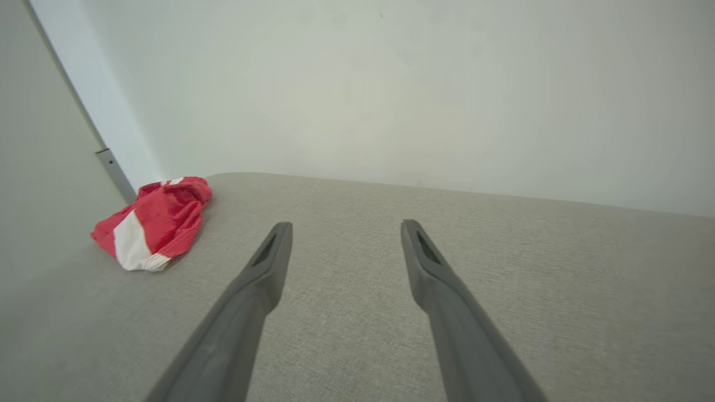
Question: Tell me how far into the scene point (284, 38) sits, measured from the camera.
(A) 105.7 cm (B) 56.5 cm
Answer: (B)

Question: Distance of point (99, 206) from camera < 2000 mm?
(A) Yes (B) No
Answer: (A)

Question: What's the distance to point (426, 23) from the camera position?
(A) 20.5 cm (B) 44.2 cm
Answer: (B)

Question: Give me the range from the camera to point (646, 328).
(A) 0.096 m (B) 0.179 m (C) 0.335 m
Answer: (B)

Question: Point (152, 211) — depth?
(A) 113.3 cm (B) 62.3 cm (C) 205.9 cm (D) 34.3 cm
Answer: (D)

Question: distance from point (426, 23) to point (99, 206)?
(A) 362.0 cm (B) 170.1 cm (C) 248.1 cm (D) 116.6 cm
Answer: (D)

